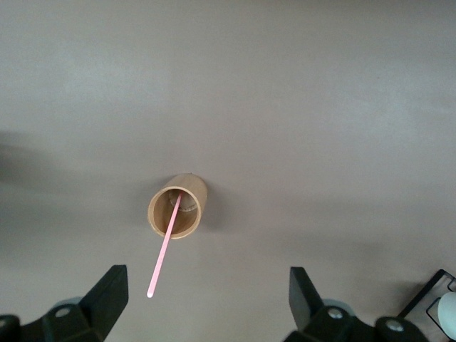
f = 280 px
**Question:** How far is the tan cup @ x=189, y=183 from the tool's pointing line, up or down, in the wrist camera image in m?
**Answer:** 0.007 m up

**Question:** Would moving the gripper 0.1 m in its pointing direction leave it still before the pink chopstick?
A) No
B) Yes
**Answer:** B

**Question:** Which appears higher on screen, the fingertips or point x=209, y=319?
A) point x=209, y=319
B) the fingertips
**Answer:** B

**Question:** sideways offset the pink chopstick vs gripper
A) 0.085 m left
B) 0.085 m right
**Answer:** A

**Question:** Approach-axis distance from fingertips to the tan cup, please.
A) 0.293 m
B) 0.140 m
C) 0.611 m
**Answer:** A

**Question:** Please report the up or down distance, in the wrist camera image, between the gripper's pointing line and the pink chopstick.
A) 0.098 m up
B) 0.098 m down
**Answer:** B

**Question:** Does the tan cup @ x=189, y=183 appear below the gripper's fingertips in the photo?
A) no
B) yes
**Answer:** A

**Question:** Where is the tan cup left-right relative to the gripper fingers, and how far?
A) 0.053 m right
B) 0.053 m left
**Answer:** B

